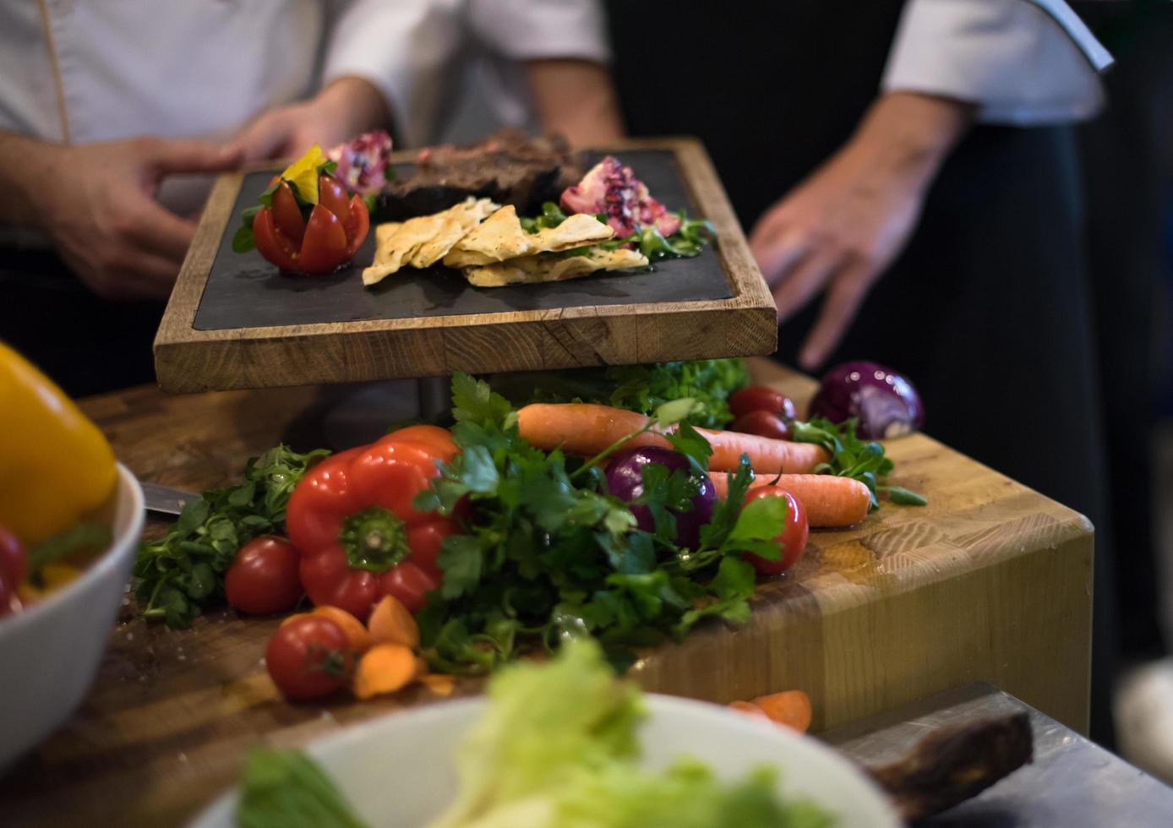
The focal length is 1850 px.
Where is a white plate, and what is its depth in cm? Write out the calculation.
Location: (673, 730)
Edge pixels: (193, 824), (843, 759)
Size in the image = √((843 - 193)² + (824 - 759)²) = 653 px
Actual size ≈ 24.9 cm
Distance from the camera = focal length × actual size / size in the image = 1850 × 24.9 / 653 = 70.5 cm
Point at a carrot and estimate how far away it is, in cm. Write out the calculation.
Location: (620, 423)
Edge pixels: (517, 419), (825, 461)
Size in the image = √((825 - 517)² + (461 - 419)²) = 311 px
Actual size ≈ 15.5 cm
Distance from the camera = focal length × actual size / size in the image = 1850 × 15.5 / 311 = 92.2 cm
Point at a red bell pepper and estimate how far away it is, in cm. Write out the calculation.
Location: (372, 522)
Edge pixels: (332, 604), (417, 426)
Size in the image = √((417 - 332)² + (604 - 426)²) = 197 px
Actual size ≈ 9.3 cm
Distance from the camera = focal length × actual size / size in the image = 1850 × 9.3 / 197 = 87.3 cm
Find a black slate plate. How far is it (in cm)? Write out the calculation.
Location: (437, 286)
Edge pixels: (202, 296), (713, 258)
Size in the image = √((713 - 202)² + (296 - 258)²) = 512 px
Actual size ≈ 27.2 cm
Distance from the camera = focal length × actual size / size in the image = 1850 × 27.2 / 512 = 98.3 cm
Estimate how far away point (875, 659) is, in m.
0.90
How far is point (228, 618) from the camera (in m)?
0.90
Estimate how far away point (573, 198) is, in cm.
104.6
